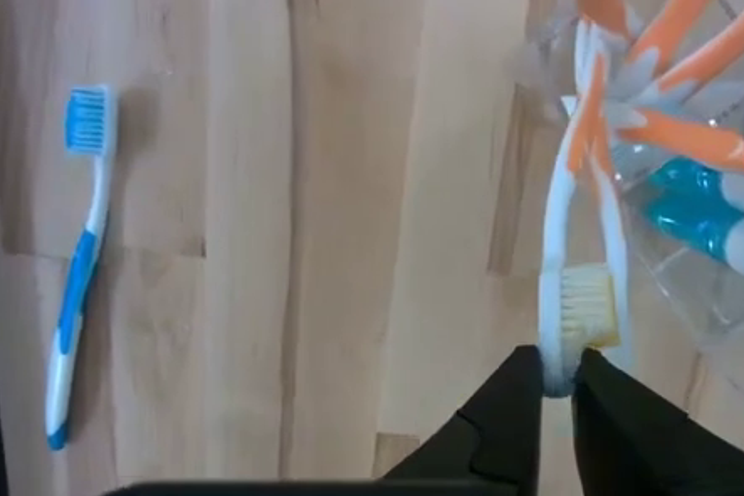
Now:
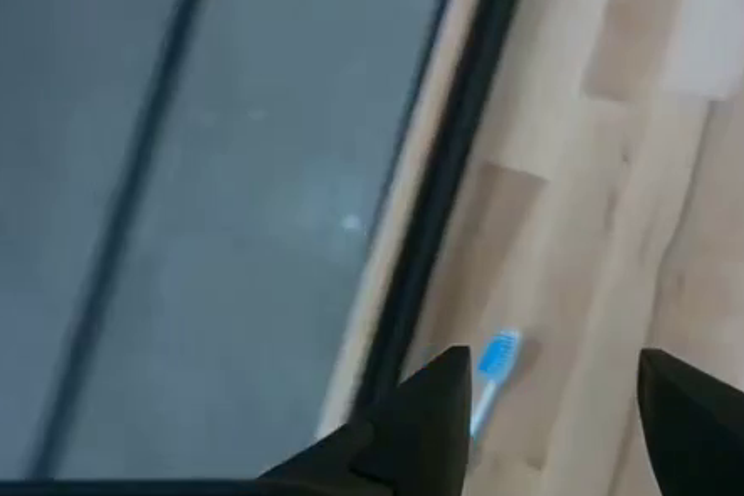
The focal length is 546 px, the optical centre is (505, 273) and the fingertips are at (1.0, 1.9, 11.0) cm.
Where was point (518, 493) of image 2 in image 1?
[184, 289]
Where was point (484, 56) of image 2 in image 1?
out of view
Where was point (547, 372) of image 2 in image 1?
[172, 133]
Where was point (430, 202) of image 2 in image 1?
out of view
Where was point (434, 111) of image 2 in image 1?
out of view
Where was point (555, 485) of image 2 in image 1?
[227, 273]
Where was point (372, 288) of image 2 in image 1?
out of view
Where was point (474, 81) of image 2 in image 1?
out of view
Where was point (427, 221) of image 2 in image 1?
out of view
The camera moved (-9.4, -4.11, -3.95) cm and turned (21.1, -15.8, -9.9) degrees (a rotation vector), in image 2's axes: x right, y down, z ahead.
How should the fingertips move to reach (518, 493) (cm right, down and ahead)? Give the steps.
Same point in image 1: (184, 289)
Lens distortion: small
Without the rotation = (184, 289) rotated by (-21.1, 15.8, 9.9) degrees = (335, 446)
Parallax in x = 335 - 518 = -183 px
Pixels from centre = 335 - 505 = -170 px
Depth = (focal length × move right - pixels from centre × move ahead) / parallax = (546 × (-9.4) - (-170) × (-3.95)) / (-183) = (-5132.4 - 671.5) / (-183) = -5803.9 / (-183) = 31.7 cm
Right of the camera = (x - centre x) × depth / focal length = (518 - 505) × 31.7 / 546 = 0.8 cm
Down from the camera = (y - centre y) × depth / focal length = (493 - 273) × 31.7 / 546 = 12.8 cm
Offset = (right, down, depth) - fingertips = (0.8, 12.8, 31.7) - (1.0, 1.9, 11.0) = (-0.2, 10.9, 20.7) cm
Between the fingers? no
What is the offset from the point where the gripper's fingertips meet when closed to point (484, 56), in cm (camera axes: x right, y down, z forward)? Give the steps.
Same point in image 1: out of view, so can't triangulate
Depth ≈ 32.7 cm
Right of the camera = (x - centre x) × depth / focal length = (484 - 505) × 32.7 / 546 = -1.3 cm
Down from the camera = (y - centre y) × depth / focal length = (56 - 273) × 32.7 / 546 = -13.0 cm
Offset = (right, down, depth) - fingertips = (-1.3, -13.0, 32.7) - (1.0, 1.9, 11.0) = (-2.3, -14.9, 21.7) cm
Between the fingers? no
